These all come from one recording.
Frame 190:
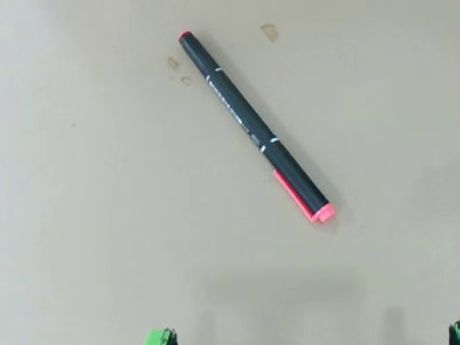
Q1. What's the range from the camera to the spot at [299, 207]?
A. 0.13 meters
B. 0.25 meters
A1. B. 0.25 meters

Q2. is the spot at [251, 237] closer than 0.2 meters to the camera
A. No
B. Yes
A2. A. No

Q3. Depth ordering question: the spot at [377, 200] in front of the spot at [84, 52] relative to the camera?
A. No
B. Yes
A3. B. Yes

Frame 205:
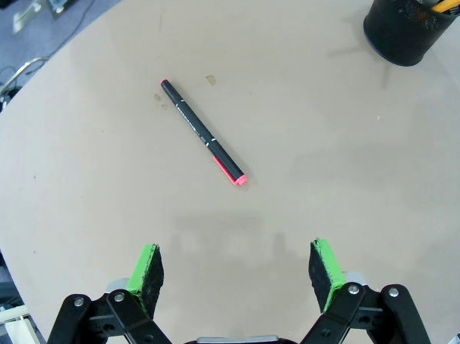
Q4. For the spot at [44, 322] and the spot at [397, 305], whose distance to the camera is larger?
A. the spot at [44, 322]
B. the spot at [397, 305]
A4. A. the spot at [44, 322]

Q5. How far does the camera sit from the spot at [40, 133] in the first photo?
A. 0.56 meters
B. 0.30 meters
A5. B. 0.30 meters

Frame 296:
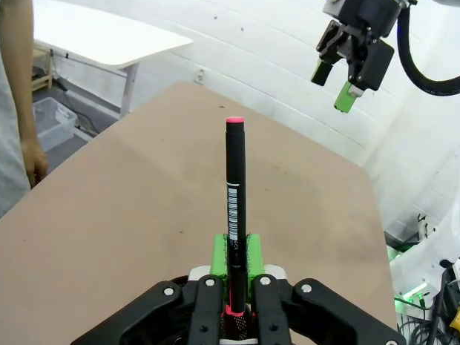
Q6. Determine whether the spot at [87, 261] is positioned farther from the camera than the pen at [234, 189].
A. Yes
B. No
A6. A. Yes

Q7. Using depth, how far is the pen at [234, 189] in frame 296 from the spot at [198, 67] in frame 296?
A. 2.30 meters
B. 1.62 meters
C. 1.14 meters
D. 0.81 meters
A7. B. 1.62 meters

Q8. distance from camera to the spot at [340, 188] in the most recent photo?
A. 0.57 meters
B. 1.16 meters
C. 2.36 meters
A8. A. 0.57 meters

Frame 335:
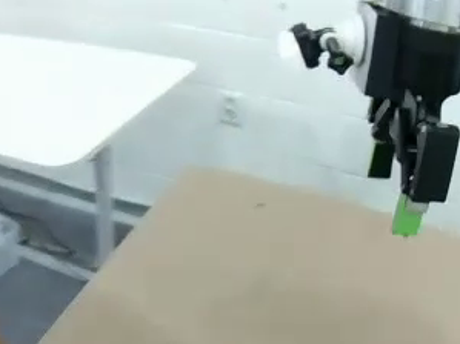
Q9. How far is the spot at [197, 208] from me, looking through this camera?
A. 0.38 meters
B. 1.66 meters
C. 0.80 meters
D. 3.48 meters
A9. C. 0.80 meters

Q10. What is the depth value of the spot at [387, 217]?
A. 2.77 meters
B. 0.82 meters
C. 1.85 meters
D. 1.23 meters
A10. B. 0.82 meters

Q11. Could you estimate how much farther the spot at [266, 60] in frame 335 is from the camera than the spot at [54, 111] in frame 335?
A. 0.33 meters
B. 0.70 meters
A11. B. 0.70 meters

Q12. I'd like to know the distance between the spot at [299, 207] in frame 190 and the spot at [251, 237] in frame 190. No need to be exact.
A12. 0.03 meters.

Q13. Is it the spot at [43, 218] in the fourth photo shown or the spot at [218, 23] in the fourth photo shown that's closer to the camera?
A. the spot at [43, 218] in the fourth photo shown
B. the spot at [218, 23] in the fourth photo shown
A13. B. the spot at [218, 23] in the fourth photo shown

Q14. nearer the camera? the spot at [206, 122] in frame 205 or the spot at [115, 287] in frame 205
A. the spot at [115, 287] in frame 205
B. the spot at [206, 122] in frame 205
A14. A. the spot at [115, 287] in frame 205

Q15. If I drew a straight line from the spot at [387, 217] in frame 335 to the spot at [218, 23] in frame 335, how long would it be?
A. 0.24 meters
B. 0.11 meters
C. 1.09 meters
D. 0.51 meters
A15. C. 1.09 meters

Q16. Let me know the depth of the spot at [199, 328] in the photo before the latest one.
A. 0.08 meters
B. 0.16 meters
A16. A. 0.08 meters

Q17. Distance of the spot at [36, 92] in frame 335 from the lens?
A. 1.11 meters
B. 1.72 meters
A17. A. 1.11 meters

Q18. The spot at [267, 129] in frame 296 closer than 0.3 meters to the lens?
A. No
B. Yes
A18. A. No

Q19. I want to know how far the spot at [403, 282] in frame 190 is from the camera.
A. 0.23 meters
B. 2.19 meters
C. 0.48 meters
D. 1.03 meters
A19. A. 0.23 meters

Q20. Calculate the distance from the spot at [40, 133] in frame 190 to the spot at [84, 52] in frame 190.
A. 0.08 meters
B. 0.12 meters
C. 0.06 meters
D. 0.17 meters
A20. C. 0.06 meters

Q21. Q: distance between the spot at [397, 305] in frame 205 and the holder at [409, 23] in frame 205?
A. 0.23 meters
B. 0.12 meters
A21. A. 0.23 meters

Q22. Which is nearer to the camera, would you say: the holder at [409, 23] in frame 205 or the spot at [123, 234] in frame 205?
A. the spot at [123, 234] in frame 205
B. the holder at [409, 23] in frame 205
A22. B. the holder at [409, 23] in frame 205

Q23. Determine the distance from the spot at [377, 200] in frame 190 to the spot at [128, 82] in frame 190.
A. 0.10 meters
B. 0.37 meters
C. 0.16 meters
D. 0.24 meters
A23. C. 0.16 meters

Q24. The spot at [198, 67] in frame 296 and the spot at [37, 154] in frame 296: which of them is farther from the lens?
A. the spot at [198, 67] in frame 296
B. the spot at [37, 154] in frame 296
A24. A. the spot at [198, 67] in frame 296

